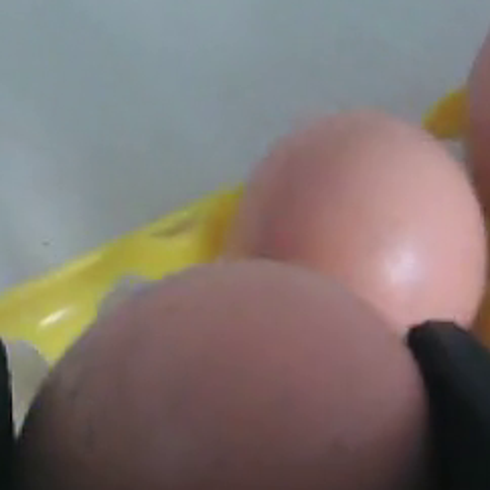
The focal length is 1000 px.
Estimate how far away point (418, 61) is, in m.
0.252
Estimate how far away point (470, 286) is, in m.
0.158
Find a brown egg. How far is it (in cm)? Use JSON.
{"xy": [219, 458], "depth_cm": 9.2}
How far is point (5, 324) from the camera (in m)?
0.178
